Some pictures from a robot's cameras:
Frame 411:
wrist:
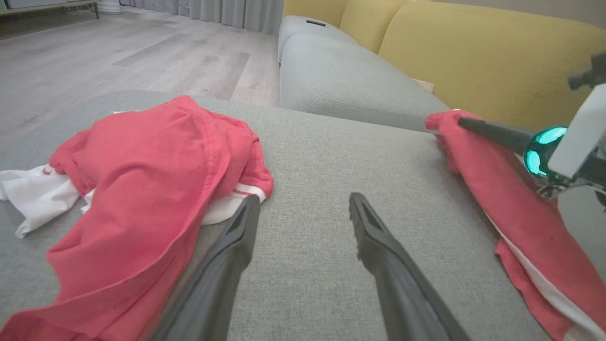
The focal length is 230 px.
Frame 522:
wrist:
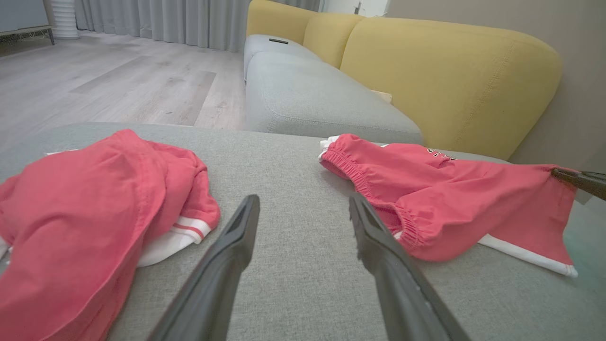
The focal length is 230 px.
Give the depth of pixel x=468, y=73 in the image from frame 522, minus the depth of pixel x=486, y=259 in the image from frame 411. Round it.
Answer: 46 cm.
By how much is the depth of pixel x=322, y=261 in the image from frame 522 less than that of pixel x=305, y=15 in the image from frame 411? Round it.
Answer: 219 cm.
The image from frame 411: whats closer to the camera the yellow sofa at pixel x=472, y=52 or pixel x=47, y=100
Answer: The yellow sofa at pixel x=472, y=52.
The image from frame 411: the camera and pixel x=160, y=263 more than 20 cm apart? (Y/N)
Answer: N.
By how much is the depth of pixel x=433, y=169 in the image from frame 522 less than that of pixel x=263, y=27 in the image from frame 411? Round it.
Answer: 290 cm.
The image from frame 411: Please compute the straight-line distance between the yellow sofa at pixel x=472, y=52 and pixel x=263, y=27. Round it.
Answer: Approximately 317 cm.
